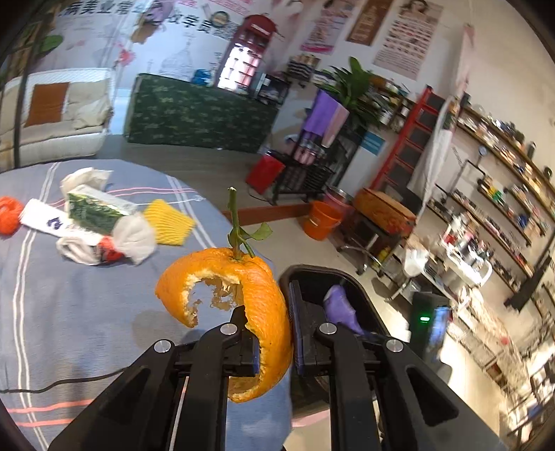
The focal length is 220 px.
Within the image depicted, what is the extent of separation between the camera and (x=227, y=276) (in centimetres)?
10.3

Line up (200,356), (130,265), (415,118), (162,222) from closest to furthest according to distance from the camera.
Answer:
(200,356)
(130,265)
(162,222)
(415,118)

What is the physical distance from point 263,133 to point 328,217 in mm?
1720

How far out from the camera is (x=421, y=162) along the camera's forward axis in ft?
5.167

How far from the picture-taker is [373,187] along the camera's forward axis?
195.6 cm

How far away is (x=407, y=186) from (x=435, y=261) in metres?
0.729

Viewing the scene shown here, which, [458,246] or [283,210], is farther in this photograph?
[283,210]

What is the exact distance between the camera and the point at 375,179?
76.08 inches

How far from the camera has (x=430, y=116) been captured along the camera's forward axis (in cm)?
148.4

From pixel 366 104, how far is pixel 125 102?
2609mm

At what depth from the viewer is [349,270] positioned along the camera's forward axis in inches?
65.43

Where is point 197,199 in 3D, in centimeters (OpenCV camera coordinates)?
(-16.0, -5.4, 41.4)

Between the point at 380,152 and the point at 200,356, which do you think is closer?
the point at 200,356

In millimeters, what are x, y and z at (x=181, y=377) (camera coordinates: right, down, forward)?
(-35, 55, 59)

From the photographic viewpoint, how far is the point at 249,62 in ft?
7.482

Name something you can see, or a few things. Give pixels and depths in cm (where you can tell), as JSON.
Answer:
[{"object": "orange peel", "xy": [256, 292], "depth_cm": 9.3}, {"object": "desk", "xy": [83, 313]}]

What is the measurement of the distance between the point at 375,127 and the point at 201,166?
1.740 metres

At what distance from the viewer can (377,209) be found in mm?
1536
